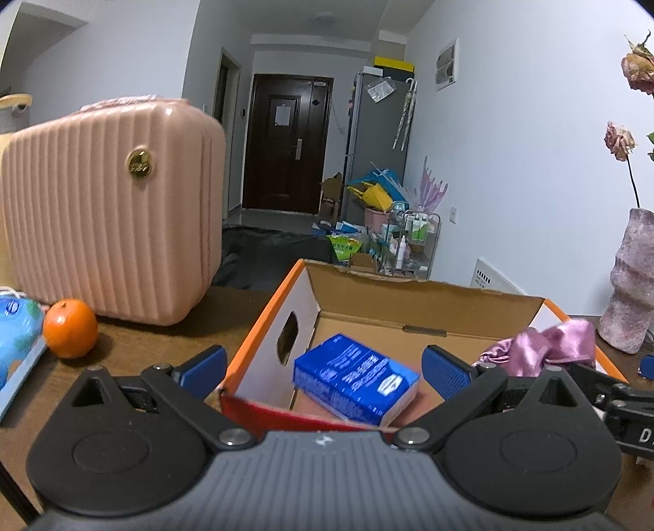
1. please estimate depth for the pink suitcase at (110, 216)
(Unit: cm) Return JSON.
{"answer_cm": 23.6}
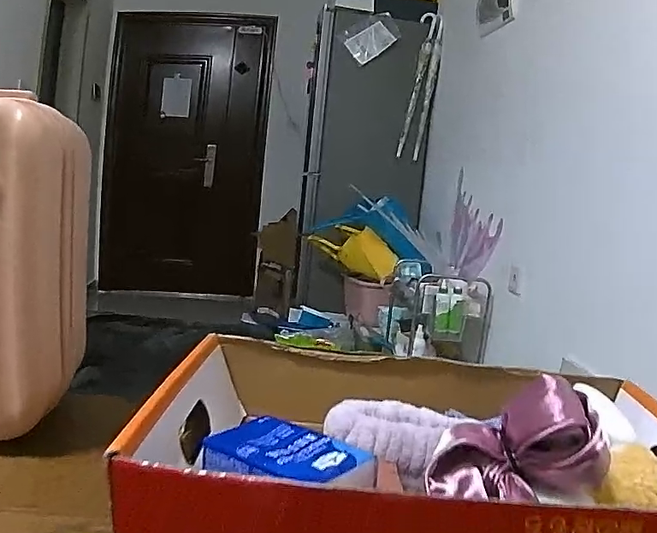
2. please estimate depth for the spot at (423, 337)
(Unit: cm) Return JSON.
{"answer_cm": 200.1}
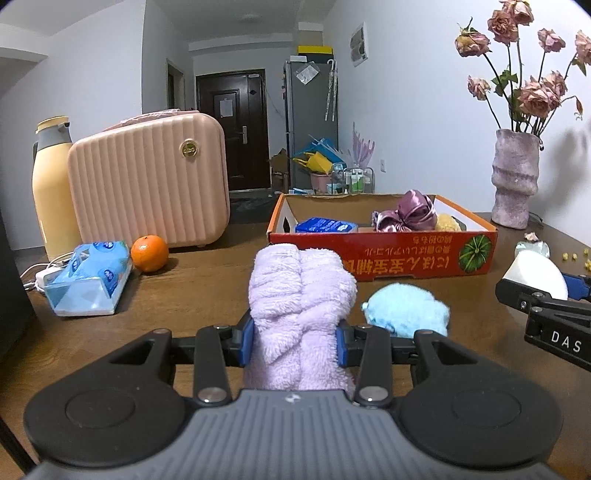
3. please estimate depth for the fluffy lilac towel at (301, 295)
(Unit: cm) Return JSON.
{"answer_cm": 13.4}
